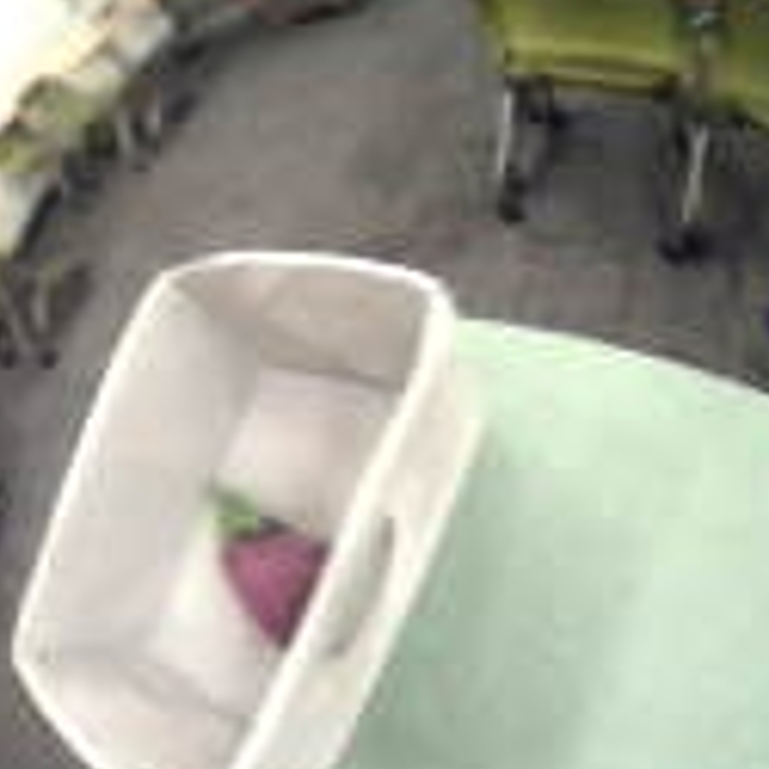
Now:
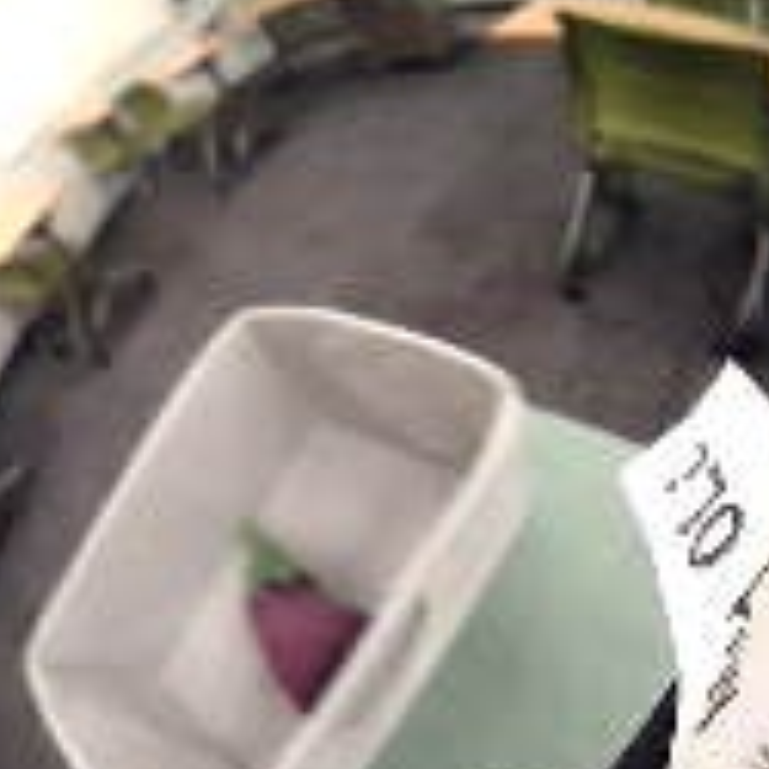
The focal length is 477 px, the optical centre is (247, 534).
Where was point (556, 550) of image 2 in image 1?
[522, 455]
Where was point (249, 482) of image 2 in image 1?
[204, 441]
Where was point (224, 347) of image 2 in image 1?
[154, 306]
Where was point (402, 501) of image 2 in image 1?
[355, 429]
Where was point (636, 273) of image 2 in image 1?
[572, 187]
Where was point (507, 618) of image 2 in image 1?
[482, 528]
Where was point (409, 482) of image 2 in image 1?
[359, 410]
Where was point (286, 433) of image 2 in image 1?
[232, 386]
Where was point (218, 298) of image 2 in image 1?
[155, 277]
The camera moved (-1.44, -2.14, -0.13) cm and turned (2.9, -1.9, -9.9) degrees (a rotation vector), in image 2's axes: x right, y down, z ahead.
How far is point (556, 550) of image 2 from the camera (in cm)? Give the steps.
In image 1: (522, 455)
Lens distortion: too large to triangulate
Depth ≈ 34.6 cm
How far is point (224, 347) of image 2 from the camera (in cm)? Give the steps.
In image 1: (154, 306)
Lens distortion: too large to triangulate
Depth ≈ 39.1 cm
